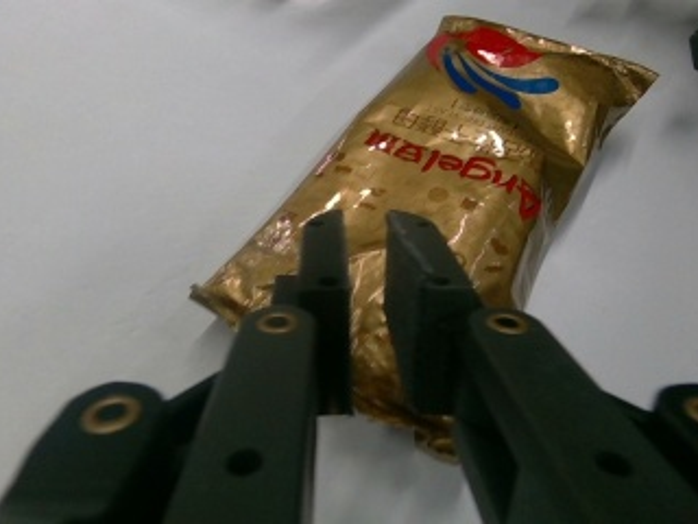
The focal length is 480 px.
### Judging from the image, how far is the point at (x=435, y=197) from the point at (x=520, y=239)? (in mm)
Roughly 29 millimeters.

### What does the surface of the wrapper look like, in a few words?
shiny and crinkled

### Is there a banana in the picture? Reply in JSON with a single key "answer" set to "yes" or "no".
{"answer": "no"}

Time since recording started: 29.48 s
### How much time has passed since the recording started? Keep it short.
29.48 s

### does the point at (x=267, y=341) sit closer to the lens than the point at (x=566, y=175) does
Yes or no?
Yes.

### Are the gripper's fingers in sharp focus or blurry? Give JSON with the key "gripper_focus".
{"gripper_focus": "blurry"}

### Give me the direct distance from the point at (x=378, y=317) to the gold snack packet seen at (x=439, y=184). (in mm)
Roughly 58 millimeters.

